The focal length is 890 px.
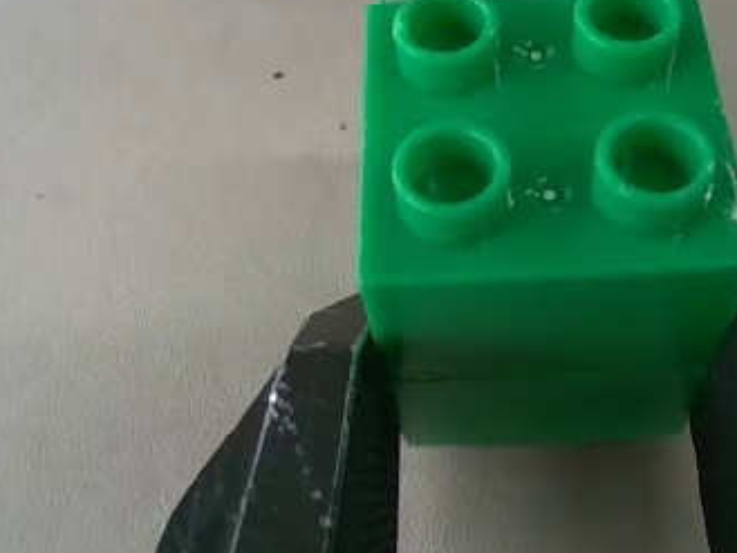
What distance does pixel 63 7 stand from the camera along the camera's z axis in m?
0.14

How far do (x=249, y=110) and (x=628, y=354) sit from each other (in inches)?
2.83

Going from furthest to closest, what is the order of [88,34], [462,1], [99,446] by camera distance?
[88,34] → [99,446] → [462,1]

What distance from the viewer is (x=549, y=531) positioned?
3.62 inches

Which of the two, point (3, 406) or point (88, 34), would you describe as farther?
point (88, 34)

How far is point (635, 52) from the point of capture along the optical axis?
0.259ft

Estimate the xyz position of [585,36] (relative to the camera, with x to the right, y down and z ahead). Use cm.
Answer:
(2.0, -2.3, 8.1)

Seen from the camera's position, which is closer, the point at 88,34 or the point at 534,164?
the point at 534,164

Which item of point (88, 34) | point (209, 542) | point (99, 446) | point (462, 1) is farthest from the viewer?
point (88, 34)

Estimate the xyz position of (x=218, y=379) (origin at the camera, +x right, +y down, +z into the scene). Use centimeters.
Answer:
(-1.8, 1.3, 11.2)

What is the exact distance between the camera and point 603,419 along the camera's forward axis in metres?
0.10

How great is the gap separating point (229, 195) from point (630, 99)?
0.06 meters

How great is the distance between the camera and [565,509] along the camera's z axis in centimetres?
9.2

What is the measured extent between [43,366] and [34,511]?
0.02 metres

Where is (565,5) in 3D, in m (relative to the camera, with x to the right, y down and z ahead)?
(0.020, -0.028, 0.088)

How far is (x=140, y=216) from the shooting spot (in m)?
0.13

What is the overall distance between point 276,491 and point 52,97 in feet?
0.30

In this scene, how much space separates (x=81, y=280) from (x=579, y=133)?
0.07 m

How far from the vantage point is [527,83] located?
0.08m

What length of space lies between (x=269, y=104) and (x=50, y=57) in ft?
0.12

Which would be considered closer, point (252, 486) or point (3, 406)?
point (252, 486)

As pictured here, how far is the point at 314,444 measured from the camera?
0.07 meters

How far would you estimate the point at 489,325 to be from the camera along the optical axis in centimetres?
8.0
